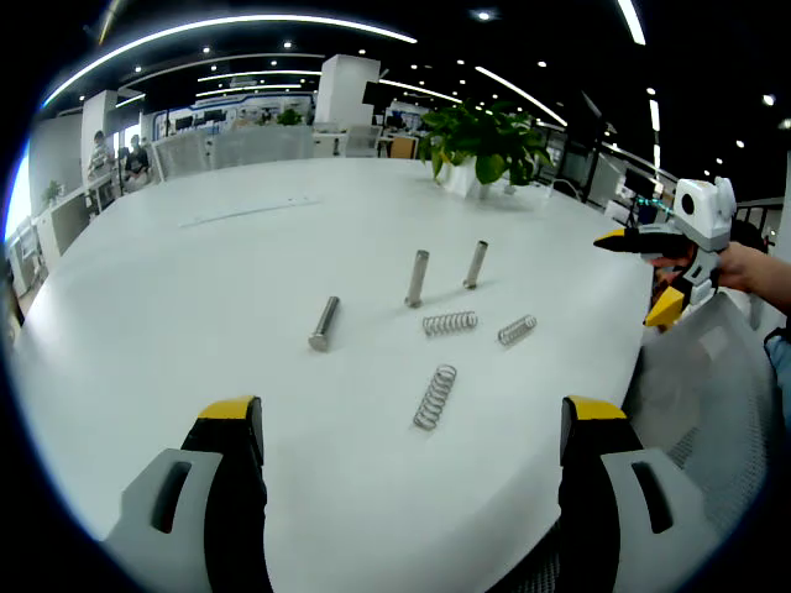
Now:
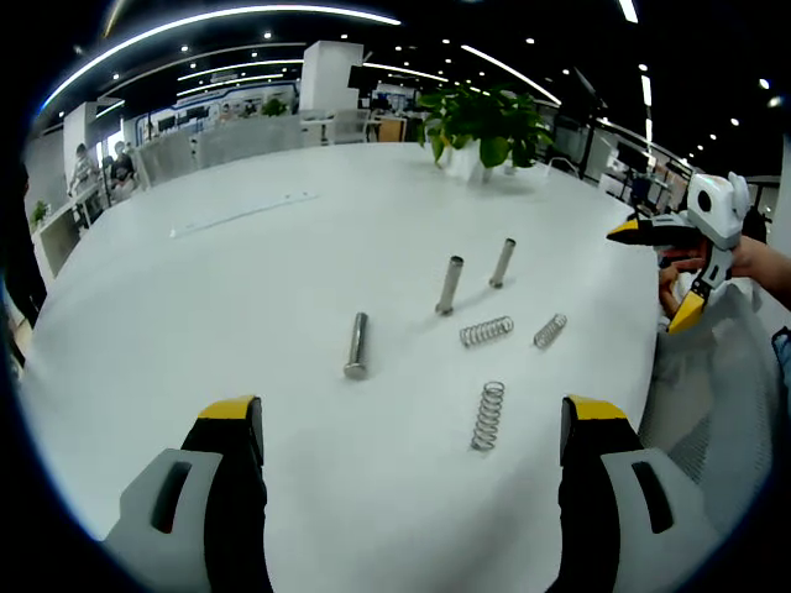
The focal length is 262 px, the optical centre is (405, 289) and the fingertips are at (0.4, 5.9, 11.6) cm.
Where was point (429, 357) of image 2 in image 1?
[390, 340]
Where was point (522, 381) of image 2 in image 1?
[480, 371]
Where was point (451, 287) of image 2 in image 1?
[418, 279]
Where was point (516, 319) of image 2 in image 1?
[481, 315]
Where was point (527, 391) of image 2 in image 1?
[485, 380]
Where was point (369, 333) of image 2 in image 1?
[338, 314]
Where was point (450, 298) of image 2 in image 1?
[418, 291]
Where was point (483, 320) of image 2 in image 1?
[448, 313]
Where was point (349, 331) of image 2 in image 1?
[321, 312]
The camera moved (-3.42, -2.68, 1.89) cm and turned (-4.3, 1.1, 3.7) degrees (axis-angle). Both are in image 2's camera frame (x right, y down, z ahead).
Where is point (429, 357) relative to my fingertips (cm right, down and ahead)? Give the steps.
Same point in image 1: (390, 340)
Lens distortion: small
With the camera's turn undone = (390, 340) rotated by (4.3, -1.1, -3.7) degrees = (388, 321)
Shift in x = 388 - 429 = -41 px
Pixels from centre = 388 - 405 = -17 px
Depth = (focal length * move right - pixels from centre * move ahead) / shift = (262 * (-3.42) - (-17) * 1.89) / (-41) = (-896.04 - (-32.13)) / (-41) = -863.91 / (-41) = 21.1 cm
Right of the camera ≈ 2.0 cm
Down from the camera ≈ 5.7 cm
Offset = (right, down, depth) - fingertips = (2.0, 5.7, 21.1) - (0.4, 5.9, 11.6) = (1.6, -0.2, 9.5) cm
If I closed now, would that point be between the fingertips? no
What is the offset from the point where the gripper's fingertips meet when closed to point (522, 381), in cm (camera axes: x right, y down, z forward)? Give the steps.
Same point in image 1: (480, 371)
Lens distortion: too large to triangulate
Depth ≈ 19.3 cm
Right of the camera ≈ 9.7 cm
Down from the camera ≈ 7.6 cm
Offset = (right, down, depth) - fingertips = (9.7, 7.6, 19.3) - (0.4, 5.9, 11.6) = (9.3, 1.7, 7.7) cm
If I closed now, would that point be between the fingertips? no
